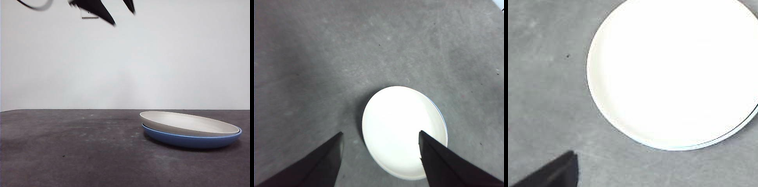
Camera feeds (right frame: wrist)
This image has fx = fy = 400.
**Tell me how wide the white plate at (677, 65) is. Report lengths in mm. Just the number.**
203

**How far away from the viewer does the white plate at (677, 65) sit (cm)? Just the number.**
46.8

